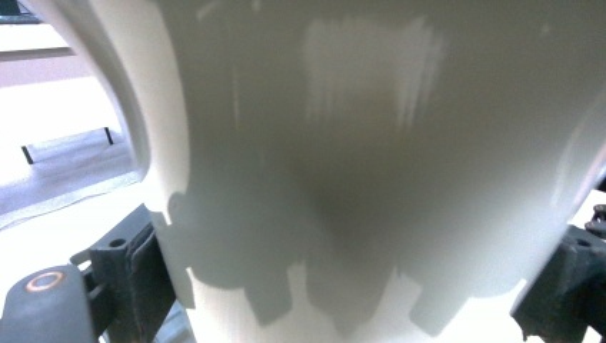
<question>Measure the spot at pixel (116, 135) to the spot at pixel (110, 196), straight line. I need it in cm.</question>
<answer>204.3 centimetres</answer>
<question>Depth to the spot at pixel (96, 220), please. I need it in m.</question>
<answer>0.374 metres</answer>
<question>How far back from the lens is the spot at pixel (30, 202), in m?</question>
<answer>1.480 metres</answer>
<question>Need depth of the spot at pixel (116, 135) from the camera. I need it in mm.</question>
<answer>2155 millimetres</answer>
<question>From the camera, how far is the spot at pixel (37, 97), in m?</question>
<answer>1.266 metres</answer>
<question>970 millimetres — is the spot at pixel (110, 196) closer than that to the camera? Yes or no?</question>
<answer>yes</answer>
